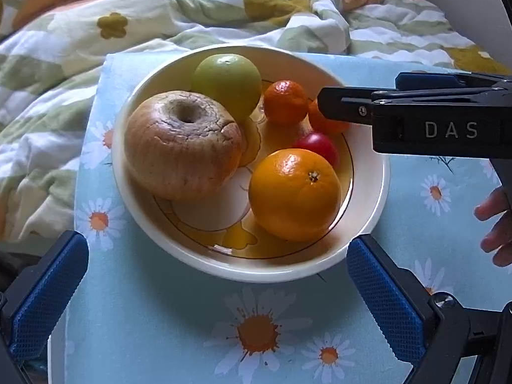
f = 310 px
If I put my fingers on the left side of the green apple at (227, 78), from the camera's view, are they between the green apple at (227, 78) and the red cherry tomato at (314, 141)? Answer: no
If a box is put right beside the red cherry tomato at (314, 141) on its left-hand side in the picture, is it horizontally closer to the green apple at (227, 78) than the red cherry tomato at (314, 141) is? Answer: yes
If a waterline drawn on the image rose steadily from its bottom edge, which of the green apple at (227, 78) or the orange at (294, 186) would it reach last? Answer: the green apple
